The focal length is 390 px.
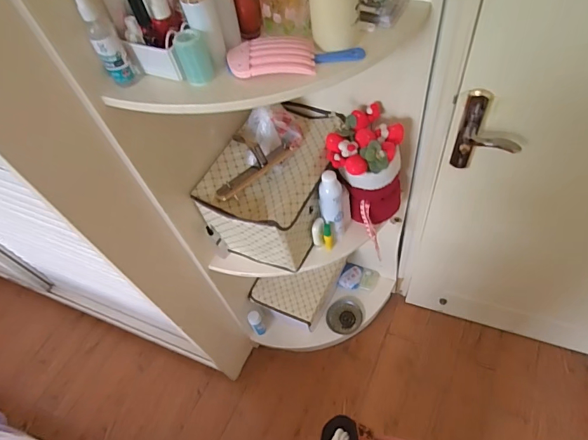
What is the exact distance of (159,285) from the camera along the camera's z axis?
162.8 cm

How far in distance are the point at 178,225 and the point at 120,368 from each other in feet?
3.22

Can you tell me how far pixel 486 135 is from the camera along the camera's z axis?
35.56 inches

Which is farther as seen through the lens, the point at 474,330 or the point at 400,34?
the point at 474,330

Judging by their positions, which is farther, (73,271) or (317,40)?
(73,271)

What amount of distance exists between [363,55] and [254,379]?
1.34 m

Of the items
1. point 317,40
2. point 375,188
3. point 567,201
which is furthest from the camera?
point 567,201

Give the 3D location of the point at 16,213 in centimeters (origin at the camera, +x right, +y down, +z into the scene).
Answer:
(-95.7, -1.4, 149.4)

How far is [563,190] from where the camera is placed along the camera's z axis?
3.841 feet

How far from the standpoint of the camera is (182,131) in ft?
3.33

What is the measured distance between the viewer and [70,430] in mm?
1576

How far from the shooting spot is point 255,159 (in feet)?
3.29

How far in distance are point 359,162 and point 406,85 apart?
0.21 m

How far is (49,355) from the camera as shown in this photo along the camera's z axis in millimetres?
1807

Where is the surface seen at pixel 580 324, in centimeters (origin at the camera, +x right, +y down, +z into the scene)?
(110.4, 40.4, 137.8)

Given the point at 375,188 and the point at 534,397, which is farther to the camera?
the point at 534,397

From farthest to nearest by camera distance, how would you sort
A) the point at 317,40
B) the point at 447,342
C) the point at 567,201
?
the point at 447,342 > the point at 567,201 > the point at 317,40

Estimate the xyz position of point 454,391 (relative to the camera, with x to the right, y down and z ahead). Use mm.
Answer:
(649, 696, 1477)

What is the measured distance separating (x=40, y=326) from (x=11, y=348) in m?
0.14

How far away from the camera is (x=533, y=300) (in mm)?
1427

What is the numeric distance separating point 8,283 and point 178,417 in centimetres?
109.7

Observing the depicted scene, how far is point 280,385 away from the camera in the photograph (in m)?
1.58

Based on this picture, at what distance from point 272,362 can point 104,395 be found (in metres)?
0.70
